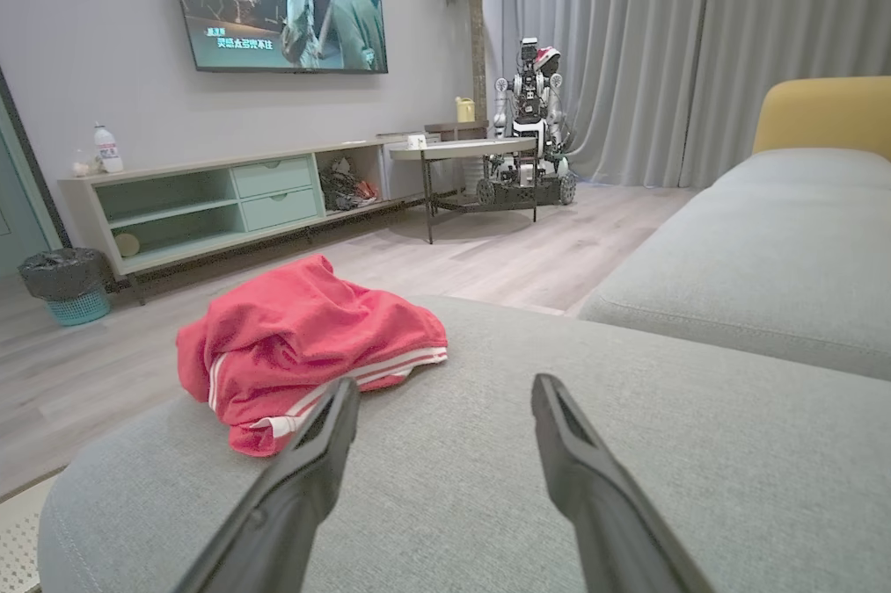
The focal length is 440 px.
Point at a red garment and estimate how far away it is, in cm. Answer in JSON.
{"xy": [302, 328], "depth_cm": 32.5}
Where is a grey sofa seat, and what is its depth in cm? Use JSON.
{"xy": [818, 473], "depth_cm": 24.4}
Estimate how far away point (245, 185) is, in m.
1.99
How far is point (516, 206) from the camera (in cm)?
258.5
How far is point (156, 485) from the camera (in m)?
0.32
